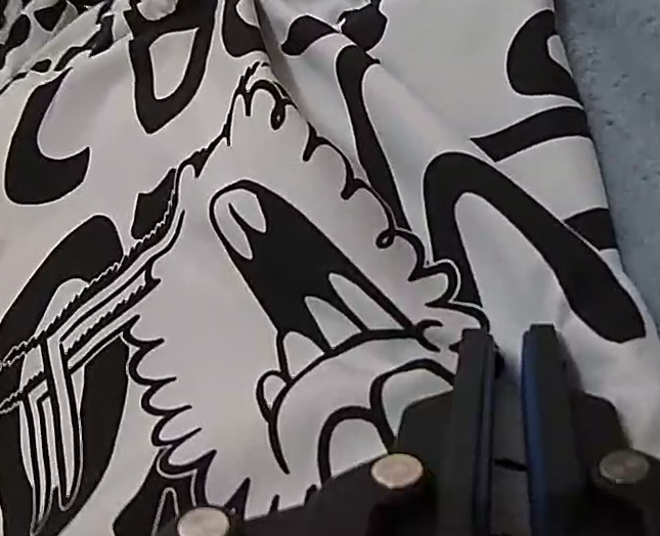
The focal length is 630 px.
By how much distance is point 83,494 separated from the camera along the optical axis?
0.470 ft

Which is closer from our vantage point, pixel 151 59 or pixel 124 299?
pixel 124 299

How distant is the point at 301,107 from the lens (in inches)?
6.96

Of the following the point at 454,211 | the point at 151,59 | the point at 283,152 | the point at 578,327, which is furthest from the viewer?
the point at 151,59

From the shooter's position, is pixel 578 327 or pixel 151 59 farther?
pixel 151 59

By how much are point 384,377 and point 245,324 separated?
0.037 m

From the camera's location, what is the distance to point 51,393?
0.534 feet

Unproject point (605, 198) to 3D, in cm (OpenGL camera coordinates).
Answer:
(6.2, 1.5, -13.1)

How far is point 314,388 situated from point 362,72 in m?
0.089

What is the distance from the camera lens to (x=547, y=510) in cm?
7.3

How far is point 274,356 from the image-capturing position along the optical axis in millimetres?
138

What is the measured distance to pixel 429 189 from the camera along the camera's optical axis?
5.76 inches

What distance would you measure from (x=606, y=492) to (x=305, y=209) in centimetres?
10.4

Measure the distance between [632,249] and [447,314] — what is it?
4.5 cm

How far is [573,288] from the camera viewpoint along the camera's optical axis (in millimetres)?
119

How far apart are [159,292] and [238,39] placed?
0.087 meters

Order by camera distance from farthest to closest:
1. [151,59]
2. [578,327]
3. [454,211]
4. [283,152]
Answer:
[151,59]
[283,152]
[454,211]
[578,327]

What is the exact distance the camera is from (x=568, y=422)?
0.086 meters

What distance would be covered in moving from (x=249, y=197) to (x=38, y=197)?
0.091 meters

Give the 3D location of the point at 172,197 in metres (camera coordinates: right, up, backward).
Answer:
(-0.046, 0.019, -0.178)

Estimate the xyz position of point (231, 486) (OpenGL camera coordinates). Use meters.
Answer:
(-0.023, -0.046, -0.127)

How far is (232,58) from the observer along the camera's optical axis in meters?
0.192

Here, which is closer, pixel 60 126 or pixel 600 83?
pixel 600 83
